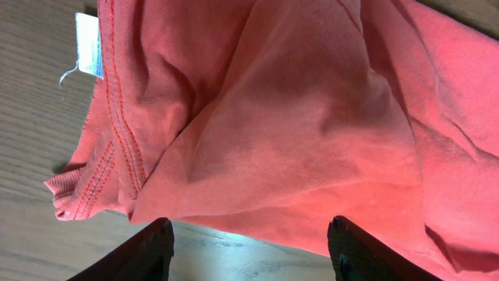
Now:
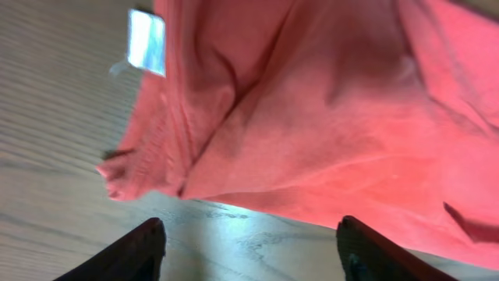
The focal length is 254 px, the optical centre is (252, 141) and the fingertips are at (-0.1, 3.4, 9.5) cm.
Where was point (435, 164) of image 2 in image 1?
[416, 190]
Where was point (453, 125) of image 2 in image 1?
[437, 149]
